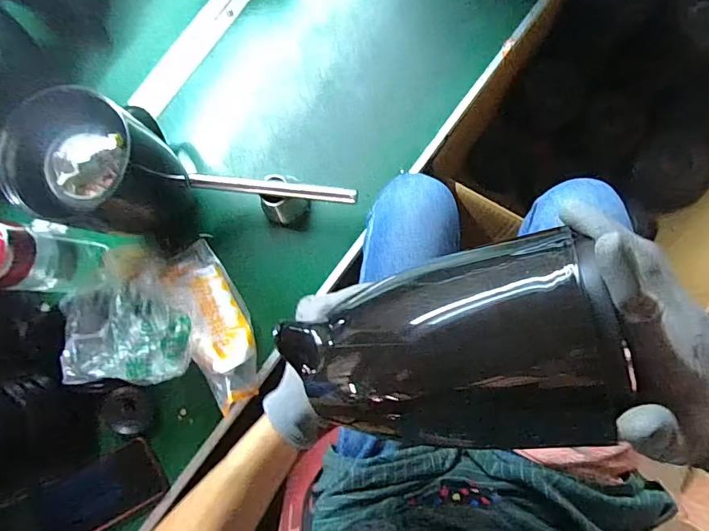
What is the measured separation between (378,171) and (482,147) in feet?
1.345

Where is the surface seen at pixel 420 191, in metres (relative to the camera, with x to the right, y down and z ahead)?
(0.072, -0.080, 0.483)

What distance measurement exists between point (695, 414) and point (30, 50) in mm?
834

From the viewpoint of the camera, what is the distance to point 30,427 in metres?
0.544

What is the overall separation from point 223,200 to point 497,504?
0.470 metres

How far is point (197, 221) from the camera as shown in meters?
0.598

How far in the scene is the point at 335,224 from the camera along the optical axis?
59.6 cm

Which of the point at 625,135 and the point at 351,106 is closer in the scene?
the point at 351,106

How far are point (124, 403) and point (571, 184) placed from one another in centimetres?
59.2

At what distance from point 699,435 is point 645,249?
0.106 meters

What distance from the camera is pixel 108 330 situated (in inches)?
20.21

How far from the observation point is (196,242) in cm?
59.7

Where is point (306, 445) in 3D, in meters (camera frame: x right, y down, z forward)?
(-0.037, 0.142, 0.366)

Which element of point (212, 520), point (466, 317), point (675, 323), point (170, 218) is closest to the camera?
point (675, 323)

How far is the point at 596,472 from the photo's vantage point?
17.82 inches

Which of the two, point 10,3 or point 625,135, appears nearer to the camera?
point 10,3

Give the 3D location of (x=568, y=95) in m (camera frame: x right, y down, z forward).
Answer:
(0.409, -0.323, 0.831)

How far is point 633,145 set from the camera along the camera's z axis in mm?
809

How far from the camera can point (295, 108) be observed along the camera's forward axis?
61.7 cm

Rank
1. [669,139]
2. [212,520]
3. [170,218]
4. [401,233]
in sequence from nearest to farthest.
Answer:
[212,520] → [401,233] → [170,218] → [669,139]

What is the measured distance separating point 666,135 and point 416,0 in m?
0.518

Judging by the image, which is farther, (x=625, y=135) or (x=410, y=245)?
(x=625, y=135)

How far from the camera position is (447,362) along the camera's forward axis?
1.381 feet
